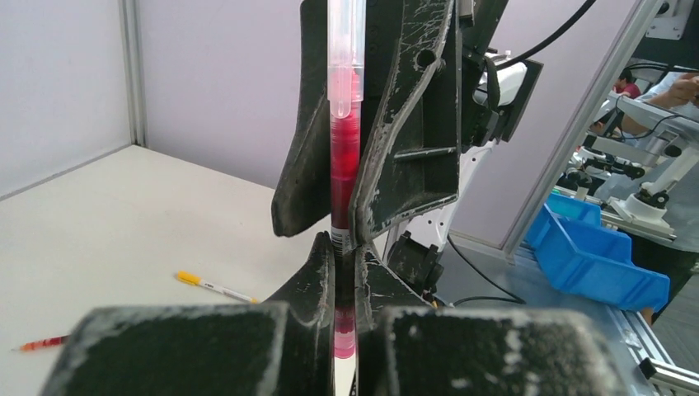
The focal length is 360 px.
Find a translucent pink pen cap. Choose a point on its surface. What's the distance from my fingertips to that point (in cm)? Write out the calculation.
Where the fingertips would meet: pixel (347, 241), depth ≈ 14.9 cm
Translucent pink pen cap: pixel (343, 26), depth ≈ 10.0 cm
Ahead = object depth − fingertip depth = 10.0 − 14.9 = -4.9 cm
Right of the fingertips ≈ -0.1 cm
Down from the fingertips ≈ -6.6 cm
Total distance = √(ahead² + right² + down²) = √((-4.9)² + (-0.1)² + (-6.6)²) = 8.2 cm
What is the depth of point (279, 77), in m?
0.823
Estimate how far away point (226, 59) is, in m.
0.830
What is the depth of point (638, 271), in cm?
72.2
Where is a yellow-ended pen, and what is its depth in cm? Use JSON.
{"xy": [185, 276], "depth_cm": 58.5}
